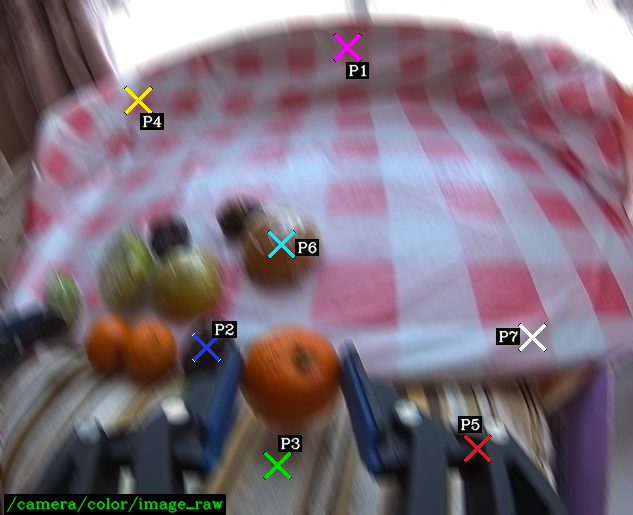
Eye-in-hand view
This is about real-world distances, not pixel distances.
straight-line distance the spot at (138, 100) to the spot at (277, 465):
707 millimetres
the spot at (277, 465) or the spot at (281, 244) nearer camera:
The spot at (277, 465)
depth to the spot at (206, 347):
153 millimetres
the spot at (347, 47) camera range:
508 millimetres
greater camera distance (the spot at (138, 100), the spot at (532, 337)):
The spot at (138, 100)
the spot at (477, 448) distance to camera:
62 millimetres
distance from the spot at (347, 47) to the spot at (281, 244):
530 millimetres
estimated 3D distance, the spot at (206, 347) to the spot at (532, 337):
204 millimetres
